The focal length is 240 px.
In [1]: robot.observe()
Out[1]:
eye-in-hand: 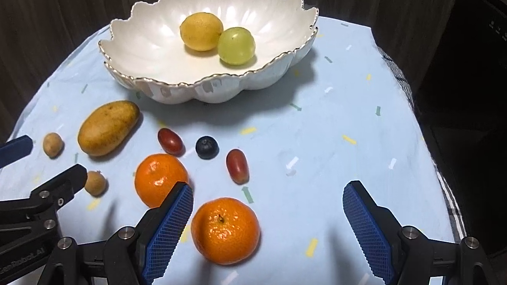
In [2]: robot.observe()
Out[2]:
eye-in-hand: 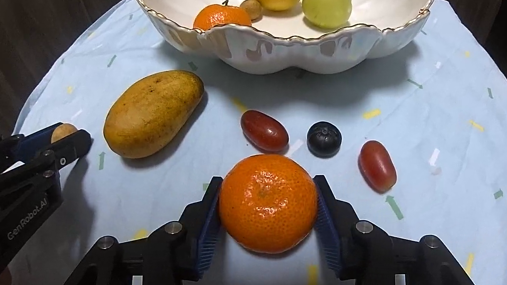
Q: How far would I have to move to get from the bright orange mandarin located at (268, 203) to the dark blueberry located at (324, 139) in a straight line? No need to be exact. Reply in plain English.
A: roughly 6 cm
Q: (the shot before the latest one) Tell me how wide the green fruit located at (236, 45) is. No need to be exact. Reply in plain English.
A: The green fruit located at (236, 45): about 5 cm.
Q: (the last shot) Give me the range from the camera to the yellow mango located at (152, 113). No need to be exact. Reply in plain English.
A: Somewhere near 13 cm.
